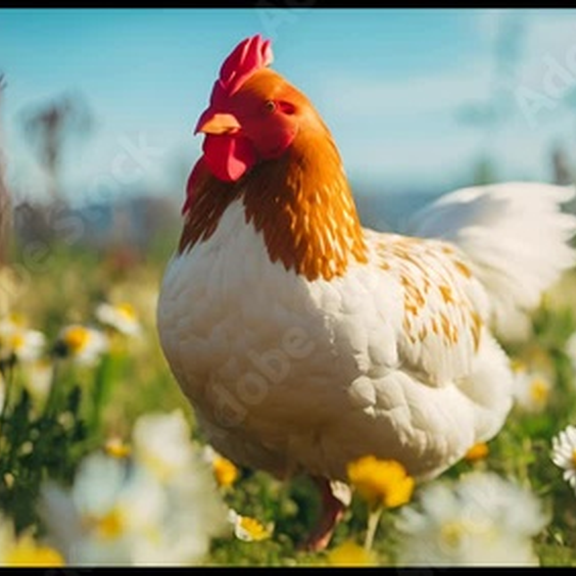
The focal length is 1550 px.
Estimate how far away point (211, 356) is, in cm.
106.2
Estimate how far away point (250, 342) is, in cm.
104.8
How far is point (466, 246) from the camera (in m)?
1.324
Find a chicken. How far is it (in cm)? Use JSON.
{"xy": [342, 299], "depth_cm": 105.4}
